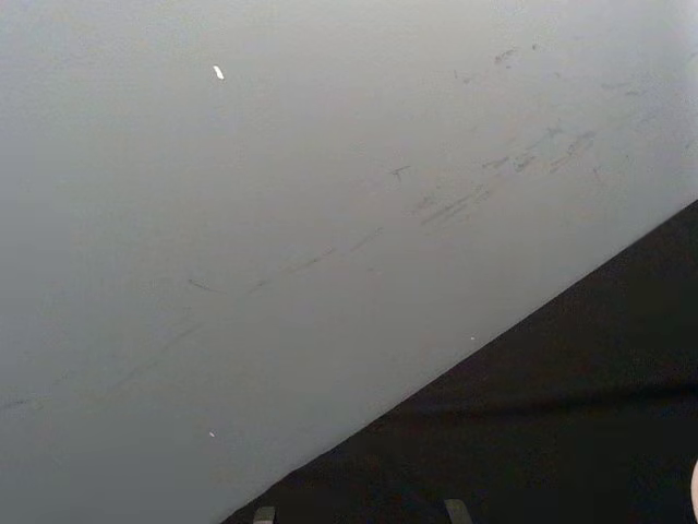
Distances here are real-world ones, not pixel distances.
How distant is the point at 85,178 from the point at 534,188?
0.45m

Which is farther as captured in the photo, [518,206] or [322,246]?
[518,206]

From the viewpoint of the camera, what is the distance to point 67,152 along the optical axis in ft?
1.08

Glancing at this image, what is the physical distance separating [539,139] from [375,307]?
0.26 m

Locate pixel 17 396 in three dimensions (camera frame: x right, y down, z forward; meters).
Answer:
(-0.272, 0.115, 0.348)

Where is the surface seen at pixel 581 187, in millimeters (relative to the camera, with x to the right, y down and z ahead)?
(277, -82, 512)

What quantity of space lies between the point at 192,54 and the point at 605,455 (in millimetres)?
483

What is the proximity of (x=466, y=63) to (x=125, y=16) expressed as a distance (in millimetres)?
308

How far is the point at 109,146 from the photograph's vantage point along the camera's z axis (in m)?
0.34

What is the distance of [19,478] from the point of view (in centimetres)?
35.9

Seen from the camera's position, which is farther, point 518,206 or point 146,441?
point 518,206

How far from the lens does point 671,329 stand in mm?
446

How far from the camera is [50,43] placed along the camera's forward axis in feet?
1.03

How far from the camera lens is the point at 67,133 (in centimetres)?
32.6

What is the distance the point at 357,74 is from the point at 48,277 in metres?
0.31

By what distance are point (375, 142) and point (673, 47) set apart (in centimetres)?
41.3

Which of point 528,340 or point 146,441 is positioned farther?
point 528,340

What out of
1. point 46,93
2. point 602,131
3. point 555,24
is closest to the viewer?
point 46,93

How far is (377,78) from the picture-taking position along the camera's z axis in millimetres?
403

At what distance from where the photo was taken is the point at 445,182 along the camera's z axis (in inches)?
17.63

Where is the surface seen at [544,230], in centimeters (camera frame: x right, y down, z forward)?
(22.8, -2.9, 50.4)

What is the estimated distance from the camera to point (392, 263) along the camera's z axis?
1.455 feet

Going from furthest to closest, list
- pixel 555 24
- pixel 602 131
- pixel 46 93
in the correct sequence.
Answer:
1. pixel 602 131
2. pixel 555 24
3. pixel 46 93
